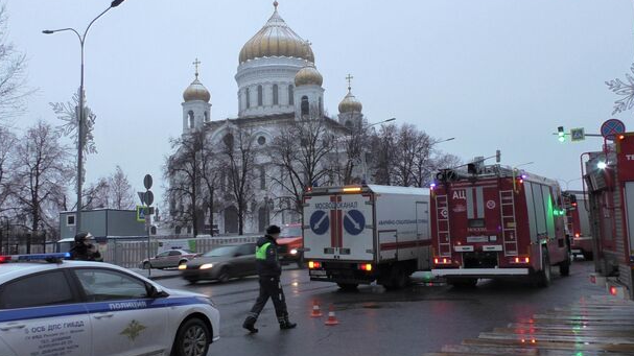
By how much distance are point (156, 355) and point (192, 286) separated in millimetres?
12942

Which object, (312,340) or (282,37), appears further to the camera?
(282,37)

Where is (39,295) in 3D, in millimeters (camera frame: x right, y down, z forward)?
(-2796, 1187, 5675)

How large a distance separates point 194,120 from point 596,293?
227 ft

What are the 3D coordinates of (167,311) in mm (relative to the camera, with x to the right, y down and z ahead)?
(-1839, 1645, 6942)

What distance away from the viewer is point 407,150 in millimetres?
54201

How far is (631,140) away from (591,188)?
240cm

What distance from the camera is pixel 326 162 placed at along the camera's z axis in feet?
175

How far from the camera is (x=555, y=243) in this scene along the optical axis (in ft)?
54.1

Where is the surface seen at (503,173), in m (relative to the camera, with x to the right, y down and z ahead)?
(4.62, -0.10, 13.90)

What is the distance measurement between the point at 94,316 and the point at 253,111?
234ft

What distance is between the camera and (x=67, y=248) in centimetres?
2566

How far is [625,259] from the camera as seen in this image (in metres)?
7.31

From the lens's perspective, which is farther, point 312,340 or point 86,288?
point 312,340

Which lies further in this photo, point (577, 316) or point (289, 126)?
point (289, 126)

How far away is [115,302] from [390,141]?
154ft

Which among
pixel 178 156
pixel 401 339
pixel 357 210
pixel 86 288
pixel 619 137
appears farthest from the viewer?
pixel 178 156

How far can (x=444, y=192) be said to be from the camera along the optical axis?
1449 cm

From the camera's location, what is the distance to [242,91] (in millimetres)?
78027

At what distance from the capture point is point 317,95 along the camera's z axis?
7015 centimetres

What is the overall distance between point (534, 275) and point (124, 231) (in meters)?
22.2

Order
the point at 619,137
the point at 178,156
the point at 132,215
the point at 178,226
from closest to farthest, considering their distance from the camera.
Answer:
1. the point at 619,137
2. the point at 132,215
3. the point at 178,156
4. the point at 178,226

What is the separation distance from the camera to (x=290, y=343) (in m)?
8.48
